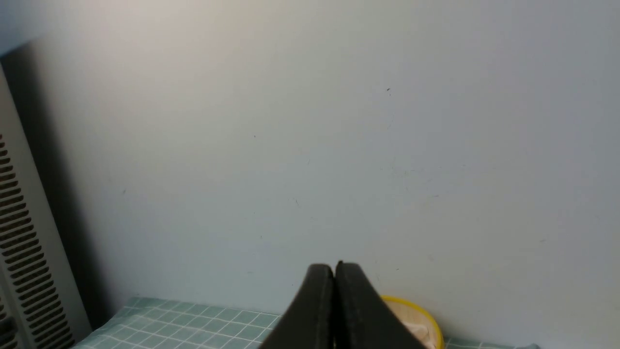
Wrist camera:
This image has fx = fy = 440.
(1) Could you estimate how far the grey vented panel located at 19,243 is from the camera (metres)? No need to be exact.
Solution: 0.94 metres
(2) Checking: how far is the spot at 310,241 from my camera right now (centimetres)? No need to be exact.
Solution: 77 centimetres
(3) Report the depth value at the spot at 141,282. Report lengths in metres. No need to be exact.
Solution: 1.05 metres
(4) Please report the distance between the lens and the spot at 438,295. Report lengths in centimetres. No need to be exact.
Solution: 68 centimetres
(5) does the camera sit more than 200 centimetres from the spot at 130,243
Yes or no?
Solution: No
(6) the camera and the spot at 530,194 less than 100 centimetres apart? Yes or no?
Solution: Yes
